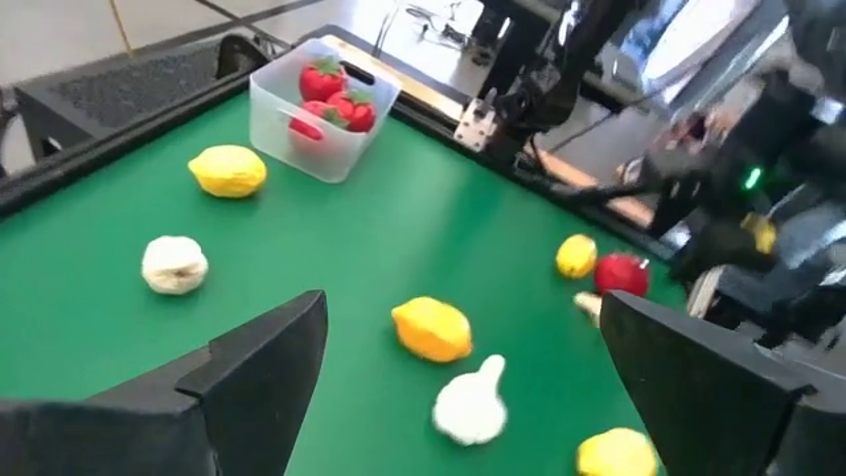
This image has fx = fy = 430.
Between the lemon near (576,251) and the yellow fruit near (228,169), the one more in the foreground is the yellow fruit.
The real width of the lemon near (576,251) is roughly 6 cm.
